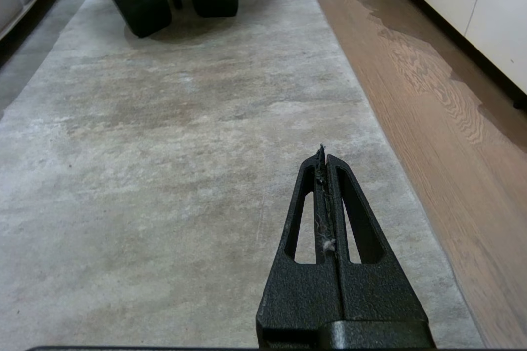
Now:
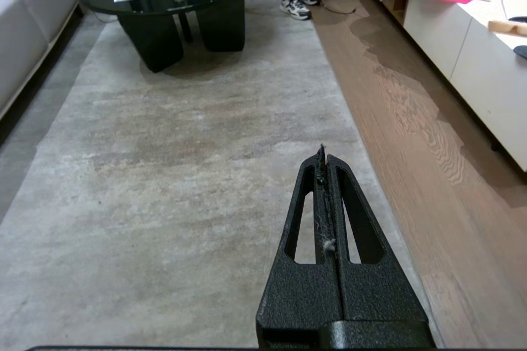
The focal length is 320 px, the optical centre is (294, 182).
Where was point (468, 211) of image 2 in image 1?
[491, 171]
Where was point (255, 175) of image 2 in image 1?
[247, 136]
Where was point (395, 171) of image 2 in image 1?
[406, 130]
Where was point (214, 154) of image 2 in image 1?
[202, 116]
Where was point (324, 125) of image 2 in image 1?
[325, 85]
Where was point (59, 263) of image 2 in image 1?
[18, 231]
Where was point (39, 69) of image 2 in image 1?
[14, 35]
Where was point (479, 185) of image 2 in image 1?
[502, 144]
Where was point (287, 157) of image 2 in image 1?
[284, 117]
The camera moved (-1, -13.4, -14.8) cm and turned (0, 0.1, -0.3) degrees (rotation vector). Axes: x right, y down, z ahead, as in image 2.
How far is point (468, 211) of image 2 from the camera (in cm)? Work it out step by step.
In image 1: (491, 171)
Lens distortion: small
With the camera's turn undone = (491, 171) rotated by (0, -0.1, 0.3) degrees = (490, 172)
Disparity in y = 172 - 211 = -39 px
Pixels from centre = 172 - 182 = -10 px
Depth = (focal length · move down - pixels from centre · move ahead) / disparity = (320 · (-13.4) - (-10) · (-14.8)) / (-39) = (-4288 - 148) / (-39) = -4436 / (-39) = 113.7 cm
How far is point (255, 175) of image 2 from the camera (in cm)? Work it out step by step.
In image 1: (247, 136)
Lens distortion: small
With the camera's turn undone = (247, 136) rotated by (0, -0.1, 0.3) degrees = (247, 136)
Disparity in y = 136 - 175 = -39 px
Pixels from centre = 136 - 182 = -46 px
Depth = (focal length · move down - pixels from centre · move ahead) / disparity = (320 · (-13.4) - (-46) · (-14.8)) / (-39) = (-4288 - 680.8) / (-39) = -4968.8 / (-39) = 127.4 cm
